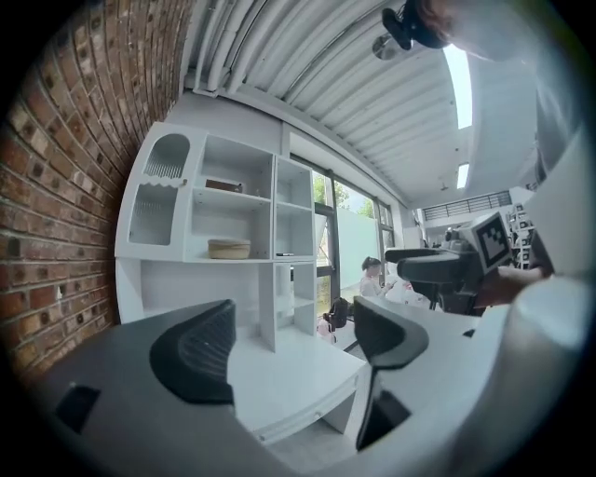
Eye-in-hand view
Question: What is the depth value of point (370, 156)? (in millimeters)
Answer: 2080 mm

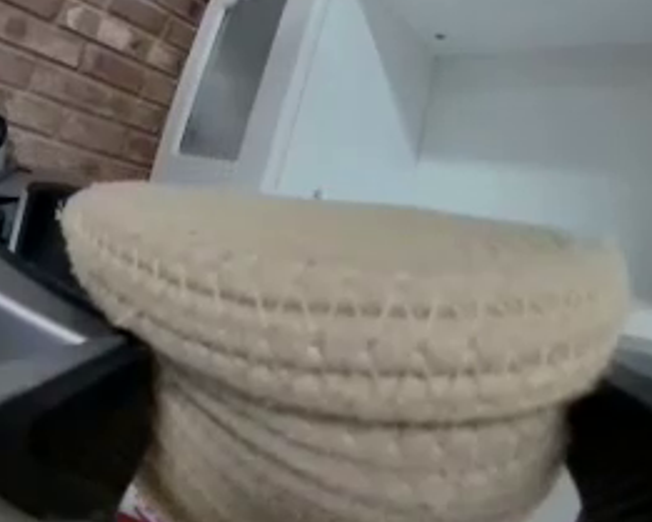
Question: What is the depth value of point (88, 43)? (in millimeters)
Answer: 511 mm

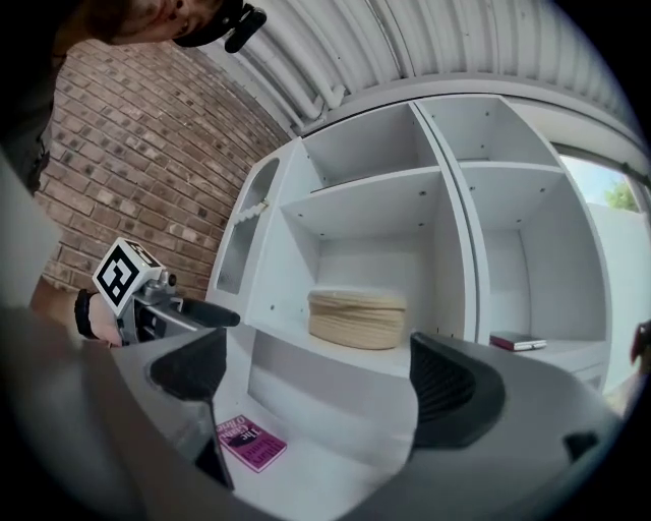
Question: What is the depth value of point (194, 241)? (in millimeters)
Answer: 526 mm

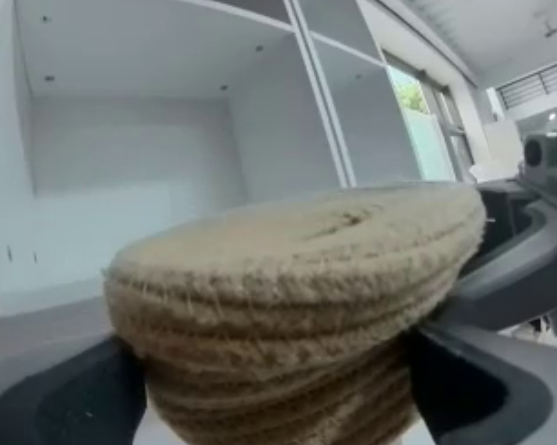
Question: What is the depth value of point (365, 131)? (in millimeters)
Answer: 618 mm

